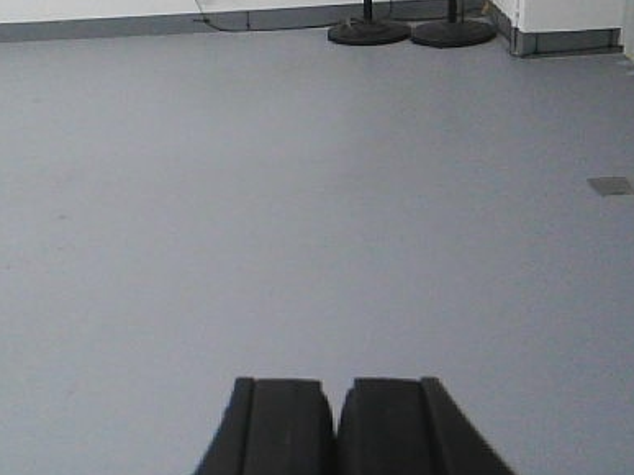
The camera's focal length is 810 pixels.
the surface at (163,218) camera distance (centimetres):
220
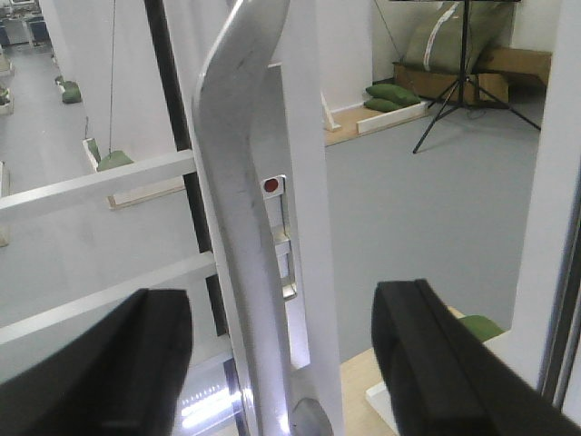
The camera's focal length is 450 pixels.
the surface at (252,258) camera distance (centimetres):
23
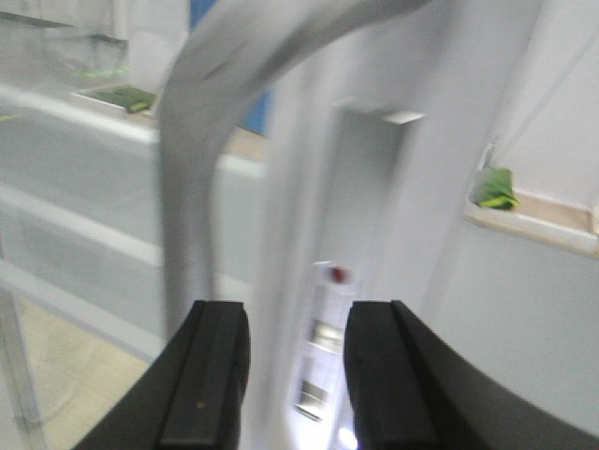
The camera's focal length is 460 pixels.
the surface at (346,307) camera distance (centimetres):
22
